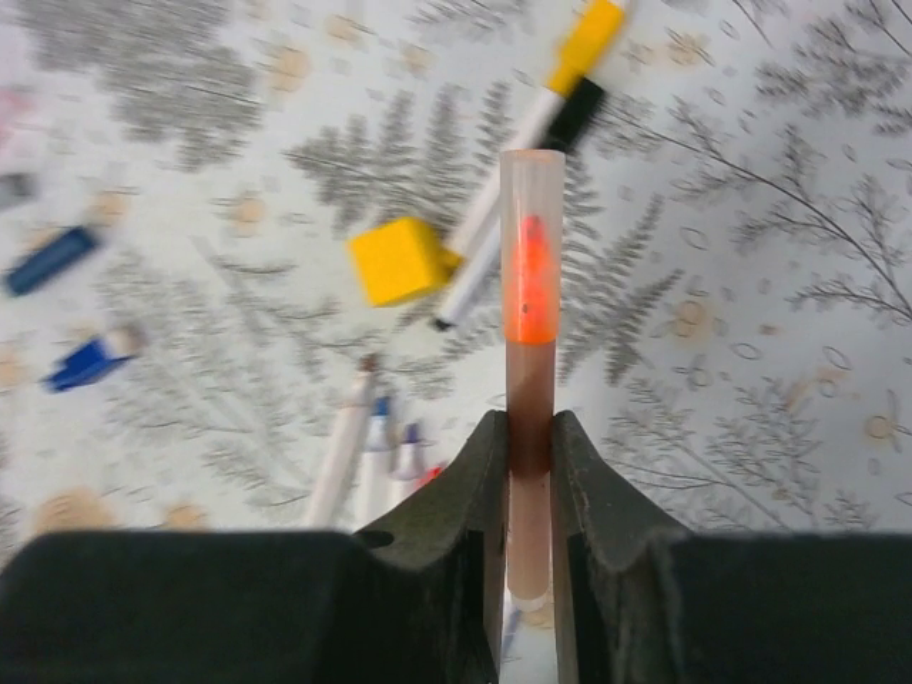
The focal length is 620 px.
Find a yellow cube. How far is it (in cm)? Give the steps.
Pixel: (395, 250)
Endpoints: (386, 224), (412, 296)
Size in the image = √((412 − 386)² + (296 − 224)²) = 77 px
Real size ≈ 2.7 cm
Distance from the camera = focal length × real size / size in the image = 620 × 2.7 / 77 = 21.7 cm
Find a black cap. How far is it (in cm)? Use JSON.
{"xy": [579, 107], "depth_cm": 21.6}
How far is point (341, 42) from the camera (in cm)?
23.7
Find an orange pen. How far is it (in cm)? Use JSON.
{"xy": [533, 167], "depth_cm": 11.7}
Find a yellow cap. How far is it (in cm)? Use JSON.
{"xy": [583, 49], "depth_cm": 21.5}
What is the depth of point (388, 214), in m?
0.24
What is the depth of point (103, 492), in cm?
26.4
